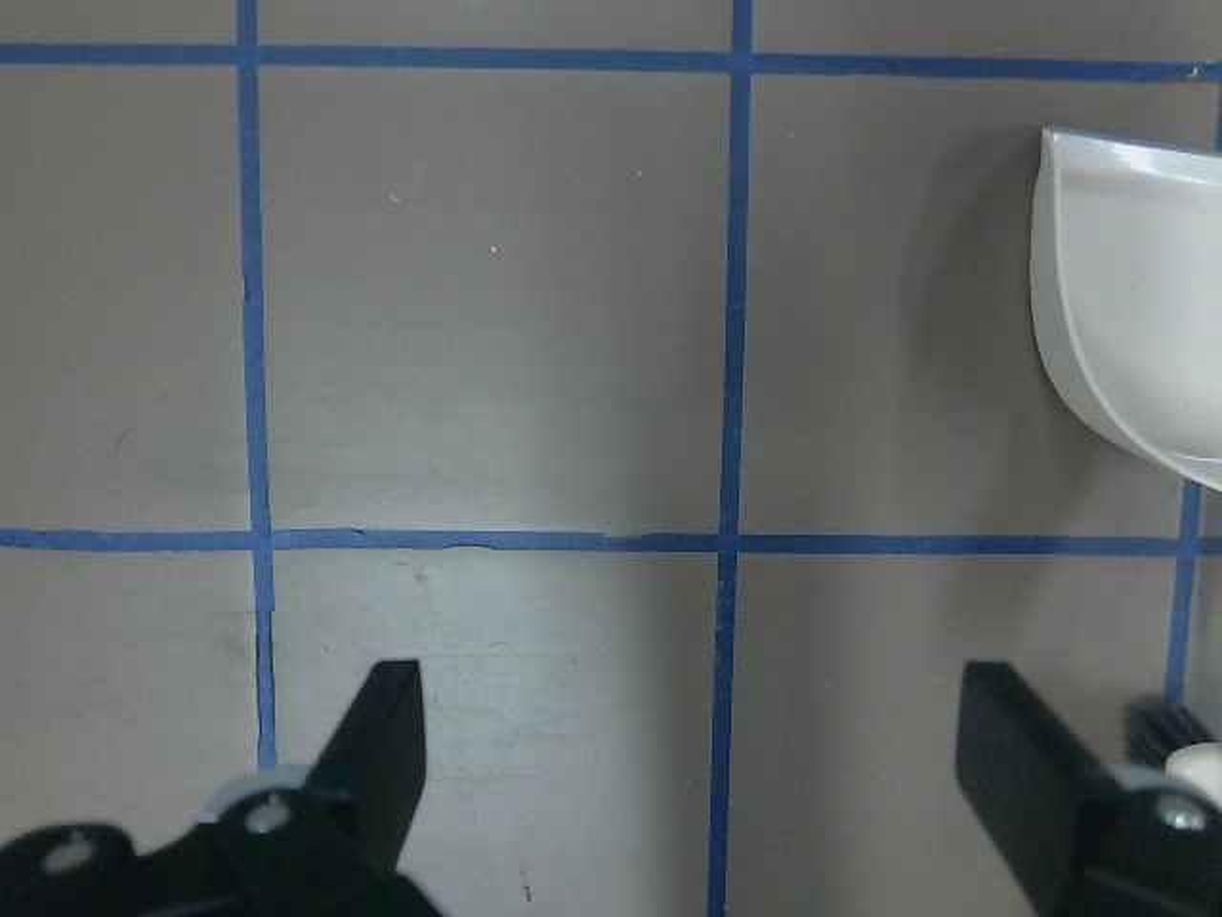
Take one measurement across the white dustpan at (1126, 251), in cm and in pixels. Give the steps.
Physical span ≈ 15.0 cm
Edge pixels: (1126, 142), (1126, 447)
Apparent span = 447 - 142 = 305 px
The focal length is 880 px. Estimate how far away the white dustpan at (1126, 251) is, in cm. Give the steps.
Distance from the camera = focal length * physical span / apparent span = 880 * 15.0 / 305 = 43.3 cm
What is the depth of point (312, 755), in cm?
45.4
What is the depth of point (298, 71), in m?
0.42
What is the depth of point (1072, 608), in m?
0.46
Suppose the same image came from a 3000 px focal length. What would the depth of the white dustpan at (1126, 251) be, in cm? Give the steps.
Distance from the camera = focal length * physical span / apparent span = 3000 * 15.0 / 305 = 147.5 cm
